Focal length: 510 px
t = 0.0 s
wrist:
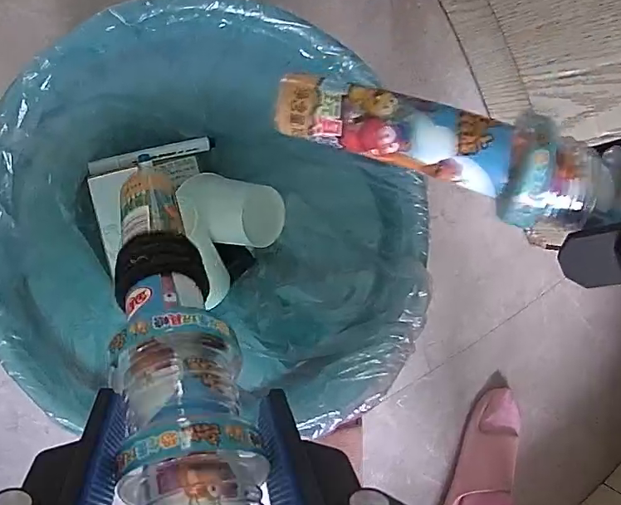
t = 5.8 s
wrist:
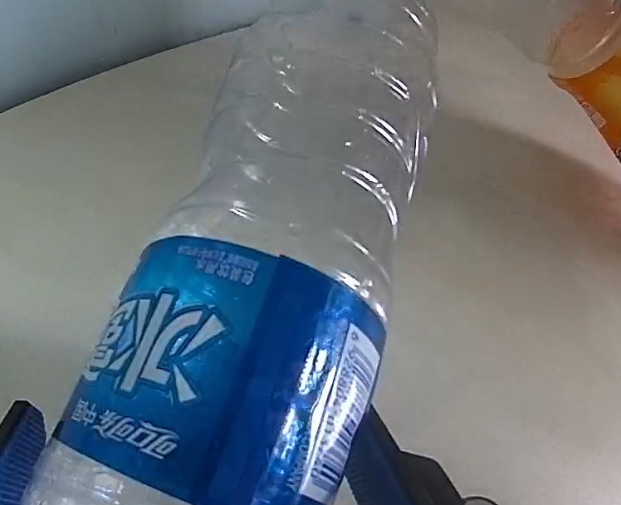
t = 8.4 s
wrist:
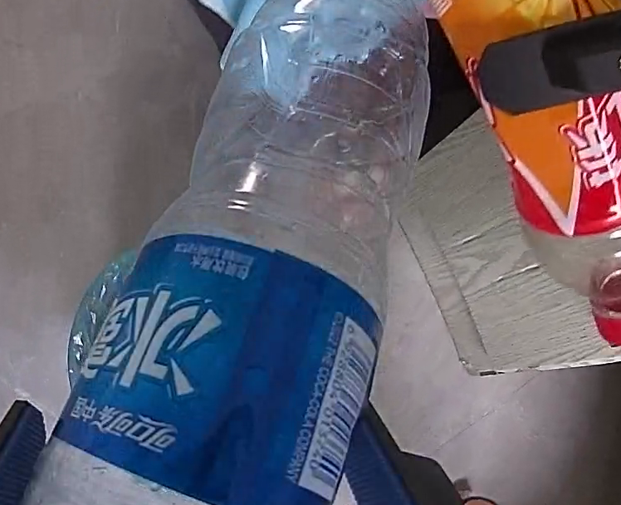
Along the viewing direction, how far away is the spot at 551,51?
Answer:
99 mm.
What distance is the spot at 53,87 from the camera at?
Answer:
705 mm.
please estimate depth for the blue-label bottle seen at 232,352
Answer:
84 mm.
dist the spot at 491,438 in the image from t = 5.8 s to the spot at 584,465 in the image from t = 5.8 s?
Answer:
52 mm.
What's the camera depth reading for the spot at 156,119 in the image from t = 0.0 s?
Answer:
400 mm.
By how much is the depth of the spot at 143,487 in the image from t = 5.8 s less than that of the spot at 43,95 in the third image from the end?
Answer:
123 mm.
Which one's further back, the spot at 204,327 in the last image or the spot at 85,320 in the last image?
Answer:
The spot at 85,320 in the last image.
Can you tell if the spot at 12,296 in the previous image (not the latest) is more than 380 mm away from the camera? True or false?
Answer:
False.
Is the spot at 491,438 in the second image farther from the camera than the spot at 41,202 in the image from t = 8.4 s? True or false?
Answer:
False.
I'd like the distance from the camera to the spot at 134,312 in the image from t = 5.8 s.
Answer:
104 mm.
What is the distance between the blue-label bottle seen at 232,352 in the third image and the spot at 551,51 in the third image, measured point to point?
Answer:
93 mm.
